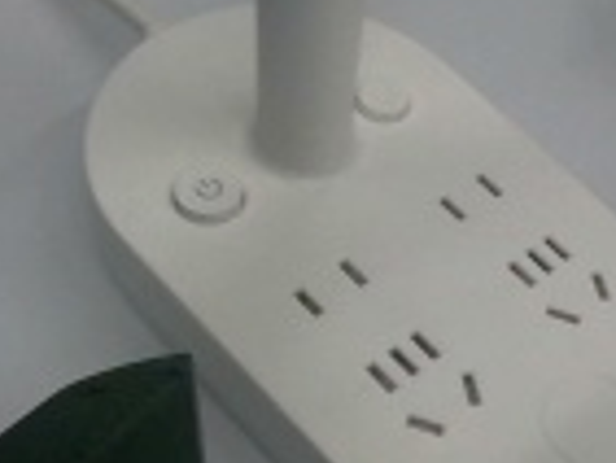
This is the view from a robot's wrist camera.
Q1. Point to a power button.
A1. column 207, row 198

